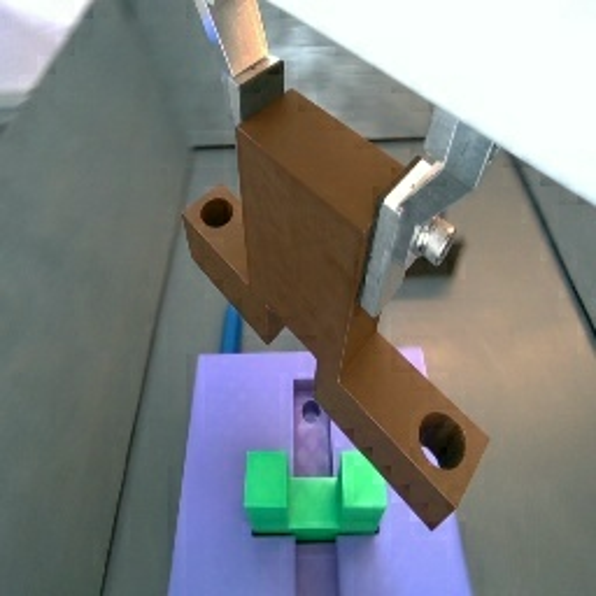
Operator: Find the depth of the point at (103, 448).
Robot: ~360 millimetres
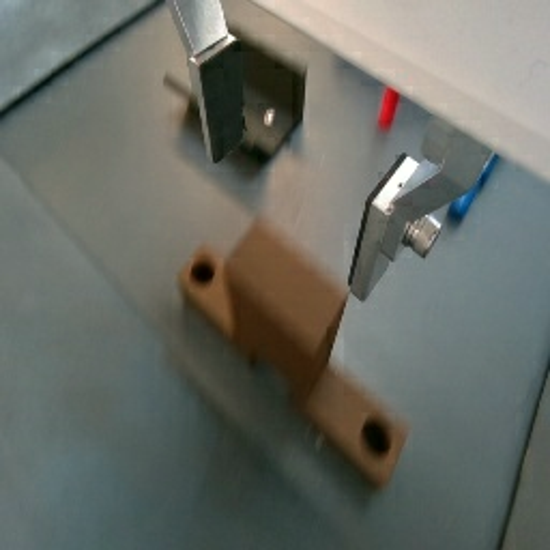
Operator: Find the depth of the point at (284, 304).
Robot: ~166 millimetres
